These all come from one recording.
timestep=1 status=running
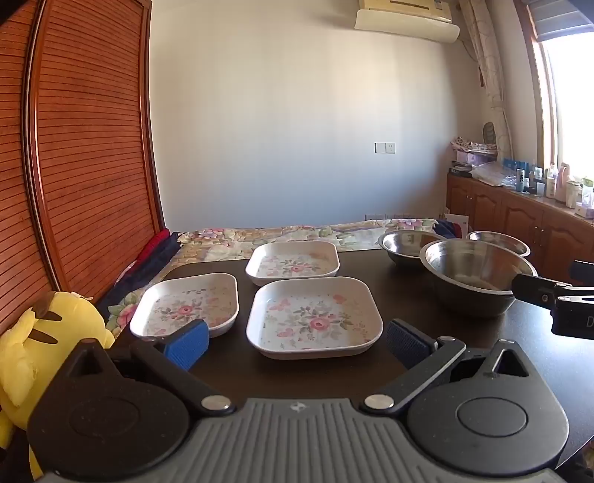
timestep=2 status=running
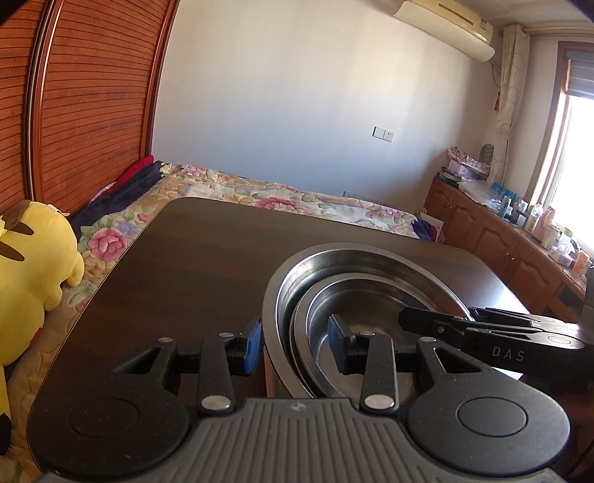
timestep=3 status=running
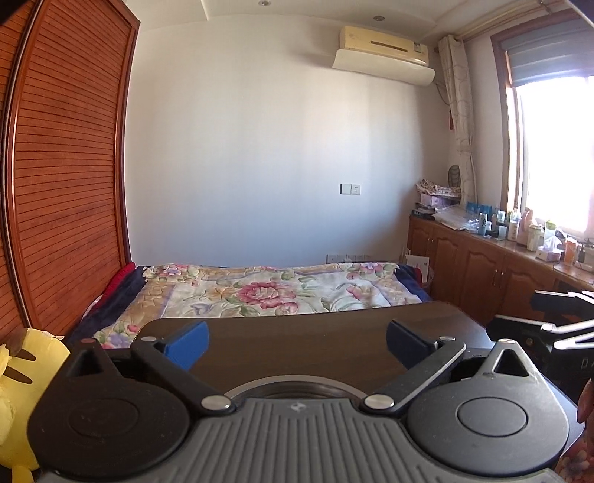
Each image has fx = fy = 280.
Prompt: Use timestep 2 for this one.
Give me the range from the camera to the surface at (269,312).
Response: 15.2cm.

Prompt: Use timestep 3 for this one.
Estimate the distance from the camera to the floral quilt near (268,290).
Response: 131.2cm.

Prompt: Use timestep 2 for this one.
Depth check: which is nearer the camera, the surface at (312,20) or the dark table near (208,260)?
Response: The dark table near (208,260).

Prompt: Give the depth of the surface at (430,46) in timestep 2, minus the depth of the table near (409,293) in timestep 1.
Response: 123.6cm.

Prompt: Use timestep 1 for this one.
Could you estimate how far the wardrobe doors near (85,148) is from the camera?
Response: 69.1cm.

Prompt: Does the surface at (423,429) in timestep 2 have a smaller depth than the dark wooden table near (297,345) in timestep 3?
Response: Yes.

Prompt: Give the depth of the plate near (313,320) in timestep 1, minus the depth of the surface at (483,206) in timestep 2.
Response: -126.3cm.

